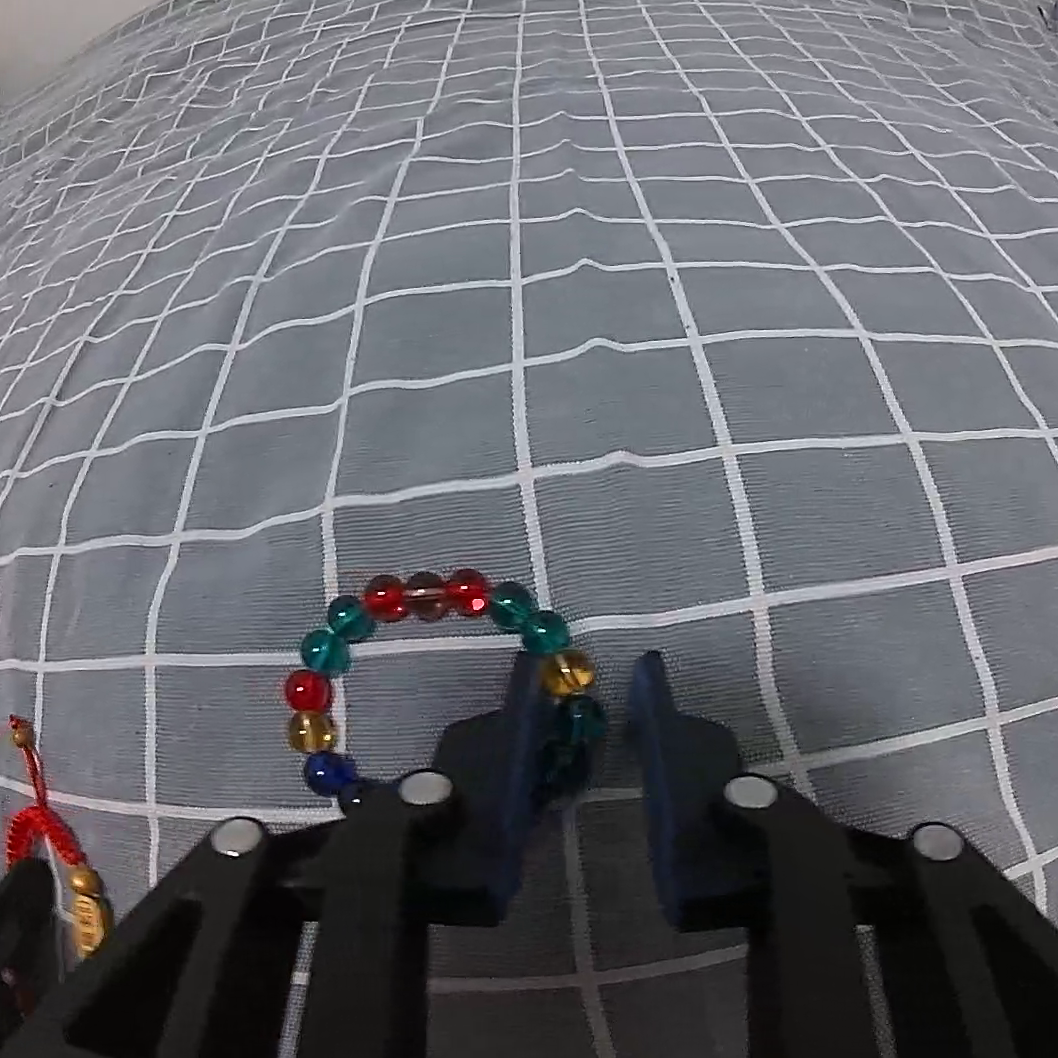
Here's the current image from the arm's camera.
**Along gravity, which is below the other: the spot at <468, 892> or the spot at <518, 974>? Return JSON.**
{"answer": "spot at <518, 974>"}

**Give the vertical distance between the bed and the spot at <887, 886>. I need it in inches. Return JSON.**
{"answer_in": 1.6}

